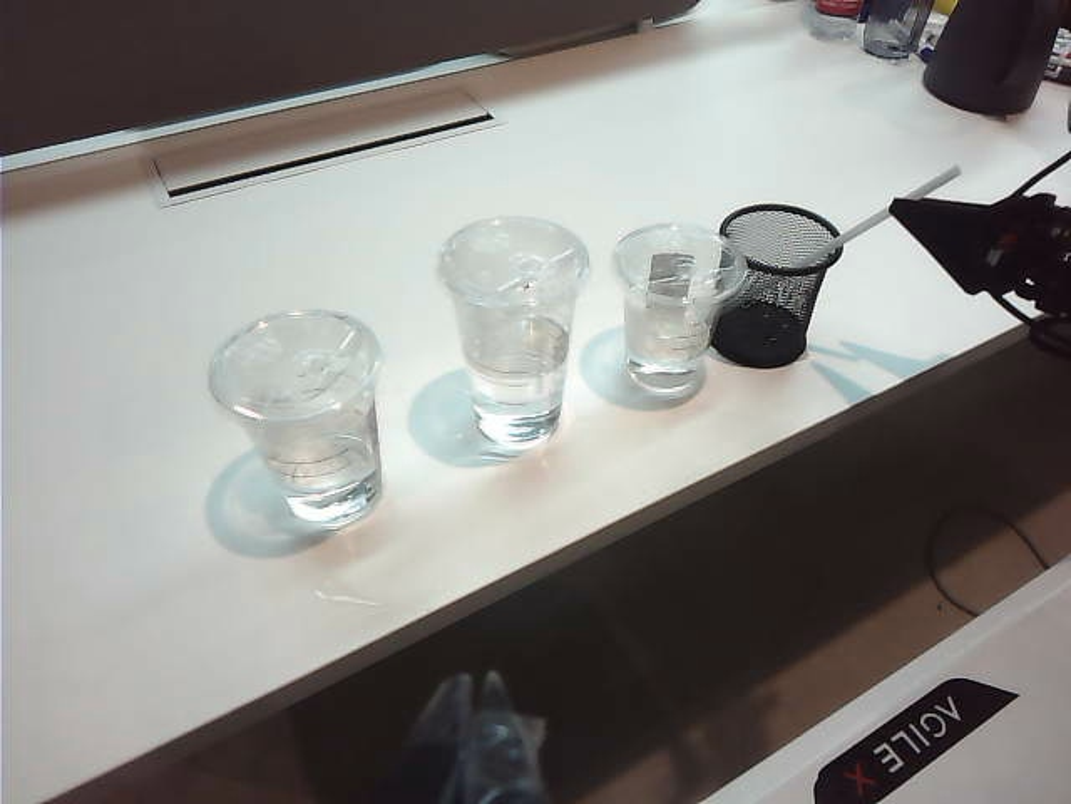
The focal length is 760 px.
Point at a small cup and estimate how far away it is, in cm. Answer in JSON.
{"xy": [292, 376], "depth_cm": 43.6}
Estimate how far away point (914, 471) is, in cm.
148.7
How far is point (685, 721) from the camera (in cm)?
113.8
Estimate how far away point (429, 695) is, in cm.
115.9
